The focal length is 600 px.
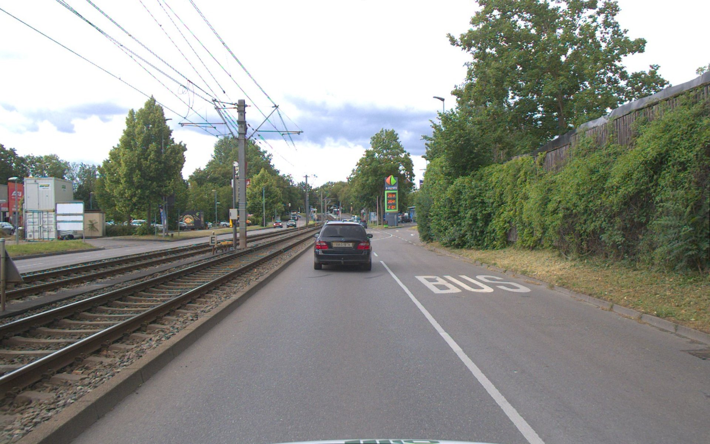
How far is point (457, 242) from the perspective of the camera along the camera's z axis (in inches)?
1082

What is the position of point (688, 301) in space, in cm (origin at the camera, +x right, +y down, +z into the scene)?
(507, 122, 923)

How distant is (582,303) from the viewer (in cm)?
1104

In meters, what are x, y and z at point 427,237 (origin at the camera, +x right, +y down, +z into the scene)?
(4.06, 1.12, 36.51)

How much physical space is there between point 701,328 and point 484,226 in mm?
17472

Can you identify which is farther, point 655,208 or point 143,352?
point 655,208

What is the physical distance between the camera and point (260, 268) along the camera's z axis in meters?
18.1

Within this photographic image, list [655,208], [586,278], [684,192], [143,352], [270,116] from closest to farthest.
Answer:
[143,352]
[684,192]
[655,208]
[586,278]
[270,116]

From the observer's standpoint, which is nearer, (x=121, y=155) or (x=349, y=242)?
(x=349, y=242)

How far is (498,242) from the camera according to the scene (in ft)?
79.7

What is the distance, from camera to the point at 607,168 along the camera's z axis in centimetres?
1338

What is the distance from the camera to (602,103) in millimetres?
23488

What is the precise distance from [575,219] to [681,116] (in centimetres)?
465

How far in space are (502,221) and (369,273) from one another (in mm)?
7844

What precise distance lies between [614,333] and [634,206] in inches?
199

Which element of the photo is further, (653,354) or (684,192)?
(684,192)

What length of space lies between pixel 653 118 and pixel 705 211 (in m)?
2.83

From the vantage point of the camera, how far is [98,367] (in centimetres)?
601

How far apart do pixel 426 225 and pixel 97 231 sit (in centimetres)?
3522

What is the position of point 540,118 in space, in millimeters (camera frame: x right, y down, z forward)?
(8088, -4303, 26945)

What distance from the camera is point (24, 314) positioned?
9.55 m

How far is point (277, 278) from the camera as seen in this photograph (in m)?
15.7

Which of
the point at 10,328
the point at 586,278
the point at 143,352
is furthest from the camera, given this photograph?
the point at 586,278
